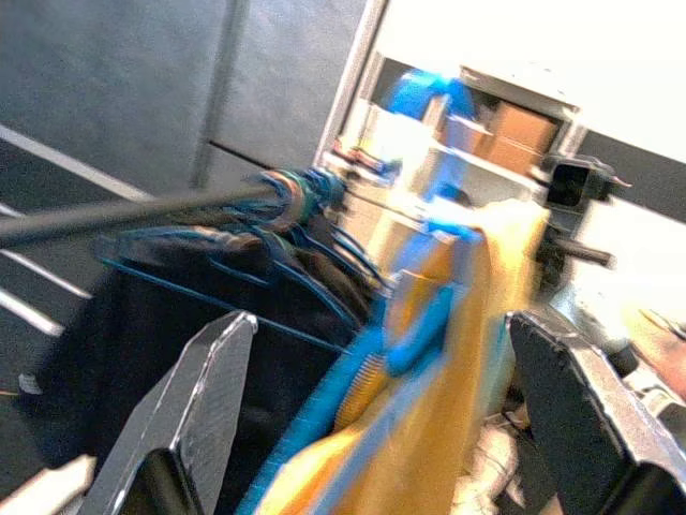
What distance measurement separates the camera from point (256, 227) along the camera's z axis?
0.52 meters

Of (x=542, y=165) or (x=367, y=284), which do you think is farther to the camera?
(x=367, y=284)

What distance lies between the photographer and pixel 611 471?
0.07 meters

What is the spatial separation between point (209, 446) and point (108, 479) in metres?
0.02

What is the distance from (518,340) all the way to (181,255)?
1.553ft

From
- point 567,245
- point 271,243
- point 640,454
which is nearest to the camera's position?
point 640,454

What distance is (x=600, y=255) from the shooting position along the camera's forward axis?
350 millimetres

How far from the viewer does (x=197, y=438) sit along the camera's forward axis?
0.241ft

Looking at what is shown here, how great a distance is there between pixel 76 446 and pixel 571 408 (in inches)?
27.63

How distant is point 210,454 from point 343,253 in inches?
22.84

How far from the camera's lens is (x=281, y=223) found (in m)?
0.53

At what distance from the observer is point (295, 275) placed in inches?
20.02

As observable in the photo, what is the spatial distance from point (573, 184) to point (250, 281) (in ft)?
1.16

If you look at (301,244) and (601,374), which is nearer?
(601,374)

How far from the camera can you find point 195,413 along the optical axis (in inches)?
2.86

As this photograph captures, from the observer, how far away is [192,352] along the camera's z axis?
8.5cm

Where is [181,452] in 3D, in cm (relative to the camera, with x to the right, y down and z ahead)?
(-2.5, 3.1, 6.8)

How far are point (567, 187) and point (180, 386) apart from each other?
0.39 m

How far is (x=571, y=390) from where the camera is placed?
7.9 centimetres

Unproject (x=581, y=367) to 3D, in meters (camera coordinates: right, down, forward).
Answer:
(0.044, 0.020, 0.079)

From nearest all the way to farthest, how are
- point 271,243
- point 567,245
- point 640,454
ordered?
1. point 640,454
2. point 567,245
3. point 271,243

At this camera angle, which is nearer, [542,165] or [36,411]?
[542,165]

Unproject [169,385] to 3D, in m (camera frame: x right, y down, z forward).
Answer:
(-0.031, 0.023, 0.077)
